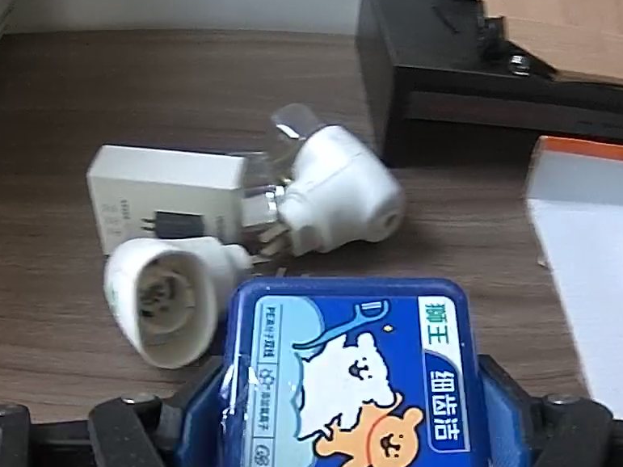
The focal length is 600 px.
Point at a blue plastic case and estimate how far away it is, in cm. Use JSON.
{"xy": [355, 434], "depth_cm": 11.6}
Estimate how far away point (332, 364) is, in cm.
12.6
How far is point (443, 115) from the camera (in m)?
0.438
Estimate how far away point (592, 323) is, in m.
0.312
